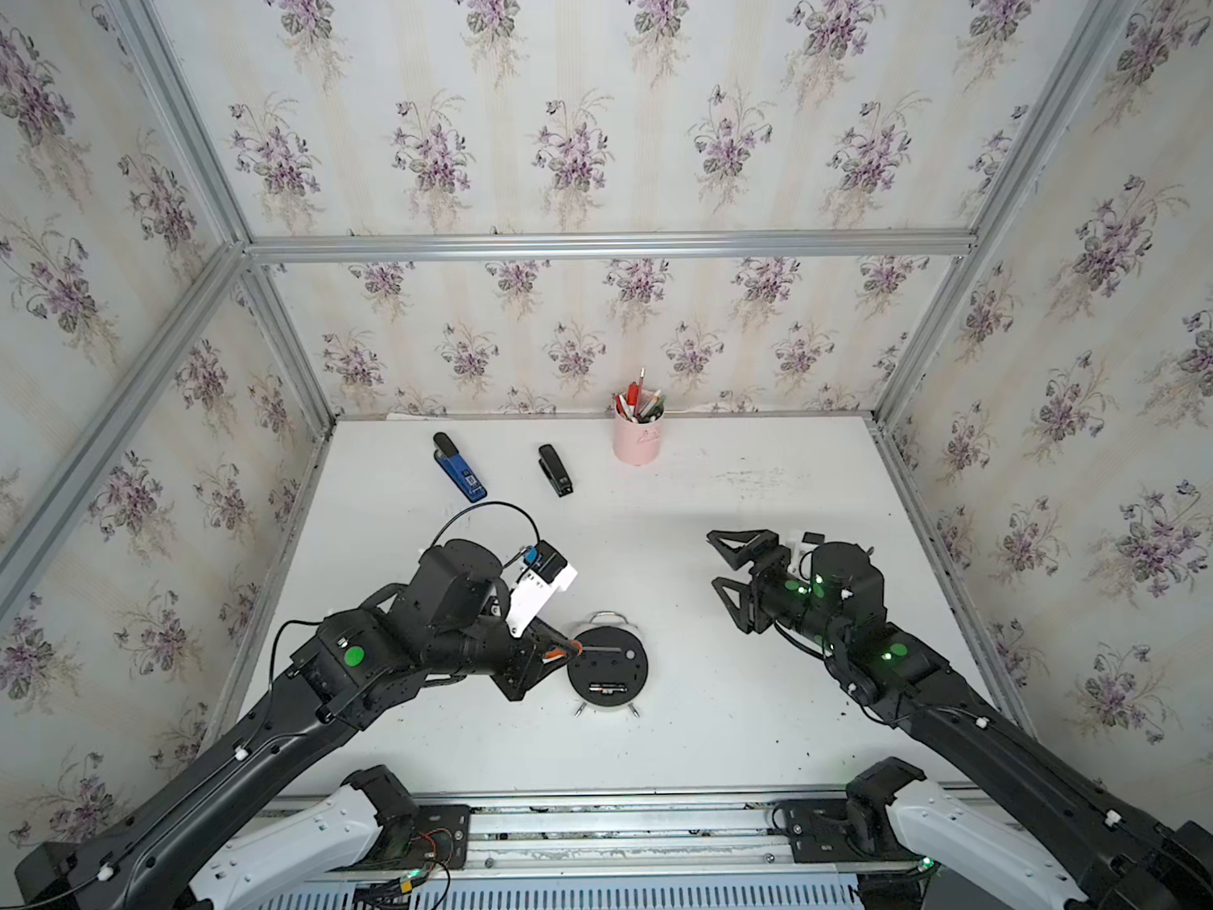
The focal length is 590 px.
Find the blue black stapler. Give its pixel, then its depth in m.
(464, 477), 1.082 m
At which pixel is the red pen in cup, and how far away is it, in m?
(633, 389), 1.091 m
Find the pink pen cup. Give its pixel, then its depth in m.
(637, 432), 1.085 m
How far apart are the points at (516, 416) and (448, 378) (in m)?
0.164
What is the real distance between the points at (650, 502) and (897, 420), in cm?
58.0
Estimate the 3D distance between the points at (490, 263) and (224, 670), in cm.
79.5
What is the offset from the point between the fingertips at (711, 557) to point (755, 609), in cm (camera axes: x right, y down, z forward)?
3.5, 5.0, -8.1
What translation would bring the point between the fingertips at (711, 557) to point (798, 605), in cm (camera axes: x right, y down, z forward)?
7.1, 3.6, -12.3
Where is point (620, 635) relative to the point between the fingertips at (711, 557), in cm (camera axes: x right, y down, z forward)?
-11.7, 13.2, 9.7
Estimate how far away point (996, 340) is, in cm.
96.3
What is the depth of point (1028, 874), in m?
0.502
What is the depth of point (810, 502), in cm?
110.7
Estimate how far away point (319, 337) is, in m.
1.114
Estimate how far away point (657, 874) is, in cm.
72.5
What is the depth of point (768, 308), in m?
1.099
